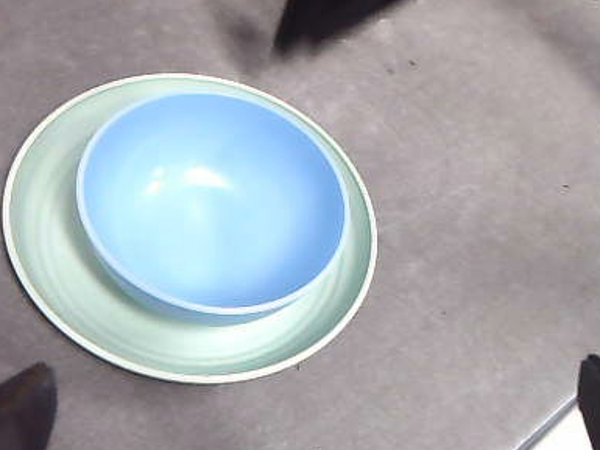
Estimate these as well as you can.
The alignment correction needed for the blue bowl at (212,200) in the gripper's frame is 6.4 centimetres left and 6.9 centimetres down.
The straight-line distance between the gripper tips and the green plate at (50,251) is 28.8 centimetres.
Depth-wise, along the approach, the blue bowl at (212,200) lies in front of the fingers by 28.6 centimetres.
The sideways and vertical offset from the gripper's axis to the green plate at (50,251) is 14.3 centimetres left and 8.0 centimetres down.
